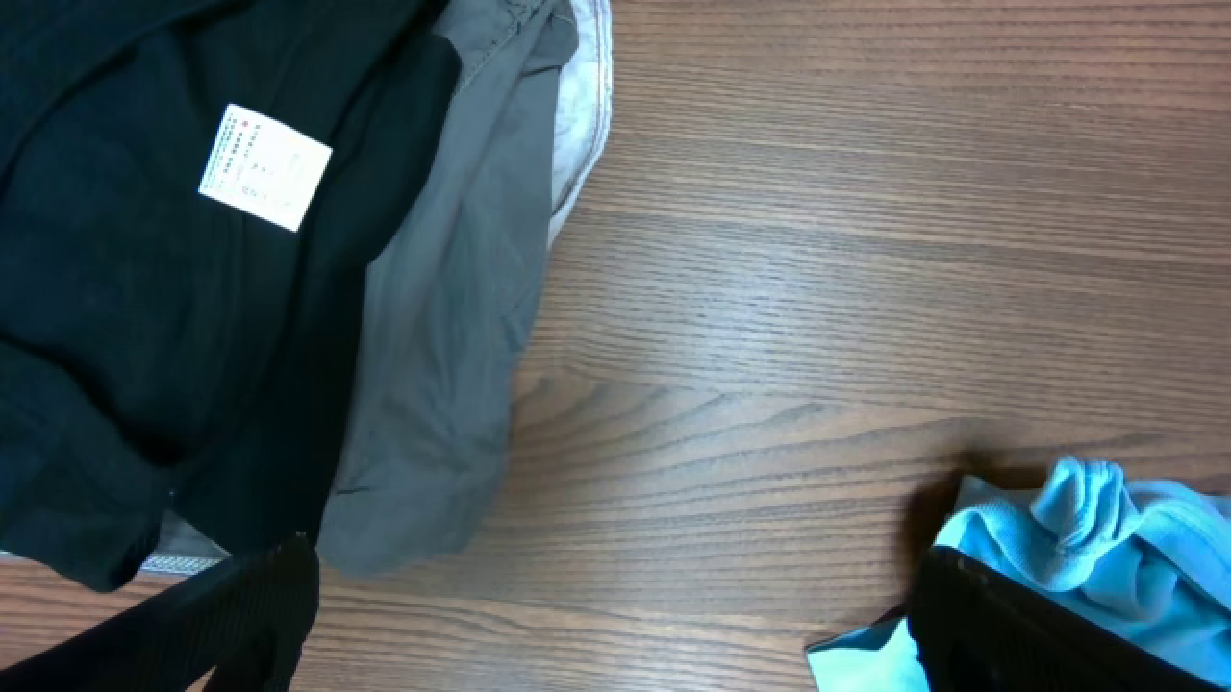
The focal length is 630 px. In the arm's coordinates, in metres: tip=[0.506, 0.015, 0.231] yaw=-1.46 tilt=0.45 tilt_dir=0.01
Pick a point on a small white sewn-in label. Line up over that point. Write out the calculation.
Small white sewn-in label: at (266, 164)
Where the gripper would land: (594, 408)
Gap right in the picture ≈ -0.094 m
Gap up in the picture ≈ 0.084 m
Picture right, in the arm's axes = (cos(yaw), sin(yaw)) = (cos(-1.46), sin(-1.46)) = (0.111, -0.994)
Picture up, in the arm's axes = (-sin(yaw), cos(yaw)) = (0.994, 0.111)
Move = gap right × picture right + gap up × picture up = -0.094 × (0.111, -0.994) + 0.084 × (0.994, 0.111) = (0.073, 0.103) m
Goal = tip + move = (0.506, 0.015) + (0.073, 0.103) = (0.579, 0.118) m
Length of the move = √(0.073² + 0.103²) = 0.126 m
Lined up before moving (within 0.02 m)? 0.126 ≥ 0.02, so no
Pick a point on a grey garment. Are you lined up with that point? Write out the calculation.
Grey garment: at (454, 277)
Where the gripper would land: (594, 408)
Gap right in the picture ≈ -0.055 m
Gap up in the picture ≈ 0.059 m
Picture right, in the arm's axes = (cos(yaw), sin(yaw)) = (cos(-1.46), sin(-1.46)) = (0.111, -0.994)
Picture up, in the arm's axes = (-sin(yaw), cos(yaw)) = (0.994, 0.111)
Move = gap right × picture right + gap up × picture up = -0.055 × (0.111, -0.994) + 0.059 × (0.994, 0.111) = (0.053, 0.061) m
Goal = tip + move = (0.506, 0.015) + (0.053, 0.061) = (0.559, 0.076) m
Length of the move = √(0.053² + 0.061²) = 0.081 m
Lined up (within 0.02 m)? 0.081 ≥ 0.02, so no
